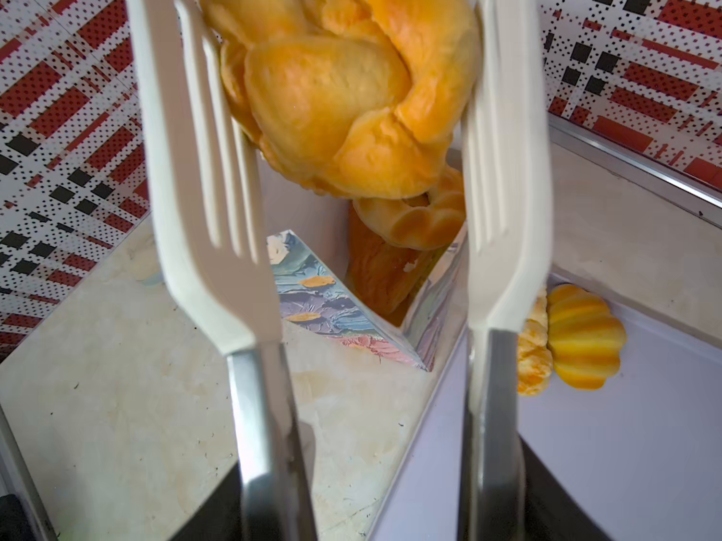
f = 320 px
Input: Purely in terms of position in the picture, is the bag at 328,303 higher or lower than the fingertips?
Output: higher
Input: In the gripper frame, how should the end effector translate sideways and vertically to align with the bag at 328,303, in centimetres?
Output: left by 3.0, down by 3.1
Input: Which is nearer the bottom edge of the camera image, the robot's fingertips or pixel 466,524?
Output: pixel 466,524
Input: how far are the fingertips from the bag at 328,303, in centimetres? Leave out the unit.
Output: 10.9
